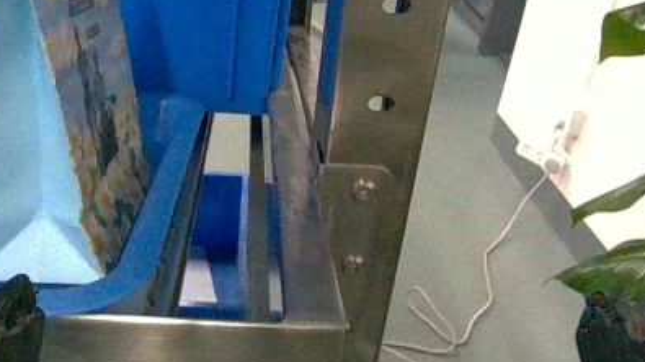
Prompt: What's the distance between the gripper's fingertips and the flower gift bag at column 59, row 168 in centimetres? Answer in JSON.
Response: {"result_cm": 17.4}

